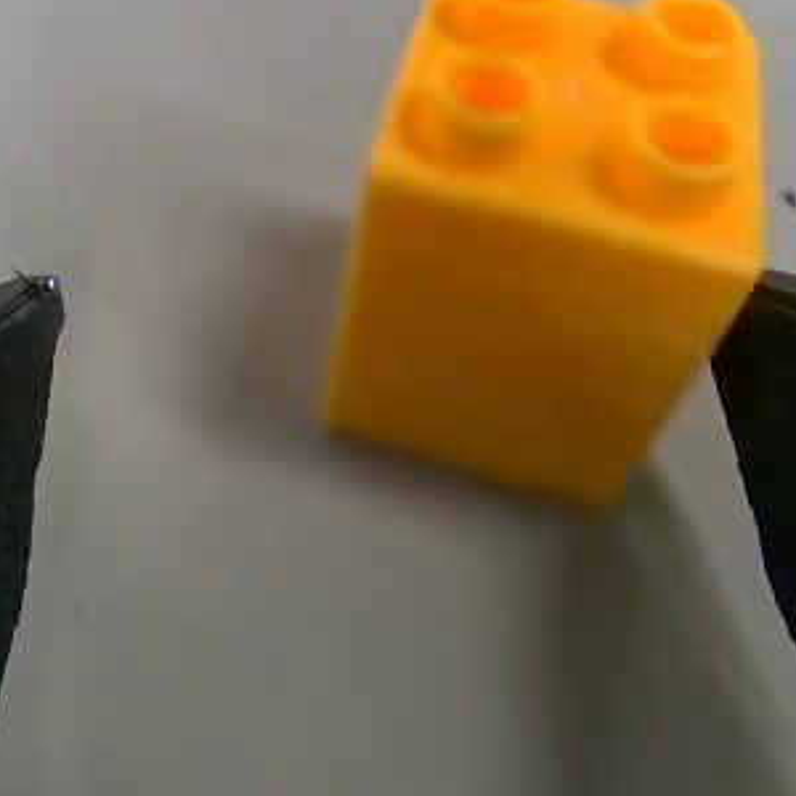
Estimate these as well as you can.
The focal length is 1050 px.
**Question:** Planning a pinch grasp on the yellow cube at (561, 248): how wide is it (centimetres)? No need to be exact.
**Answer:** 3cm

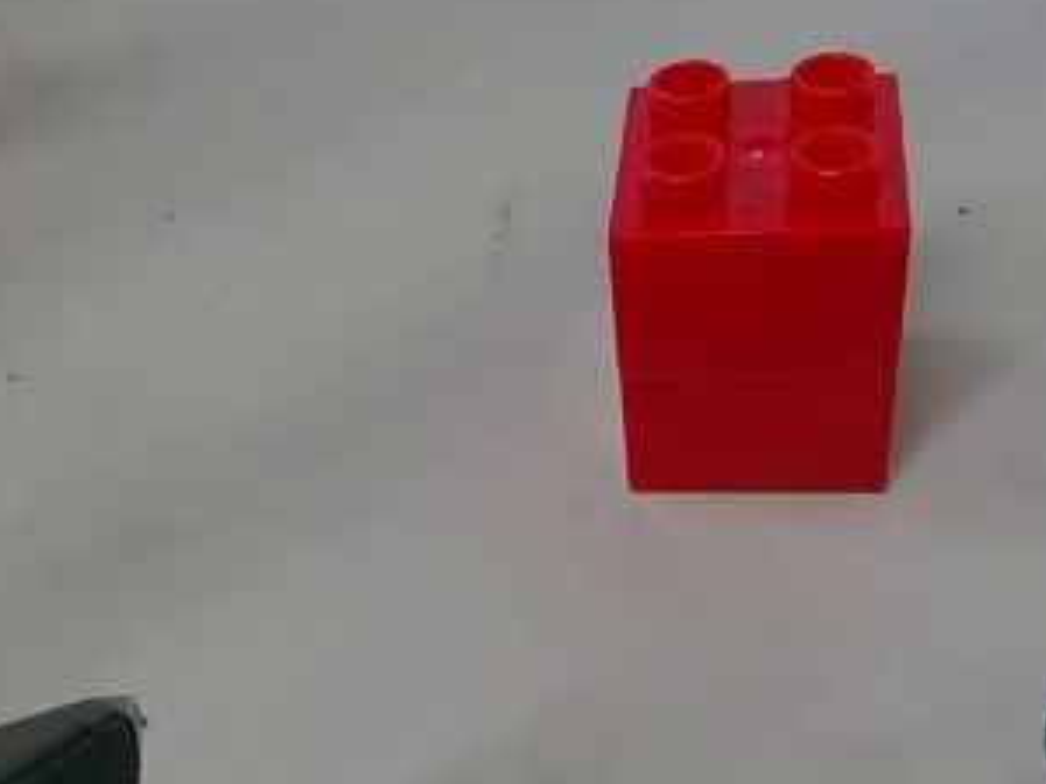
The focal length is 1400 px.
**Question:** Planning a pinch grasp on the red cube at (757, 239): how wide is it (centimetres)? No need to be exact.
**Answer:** 3cm

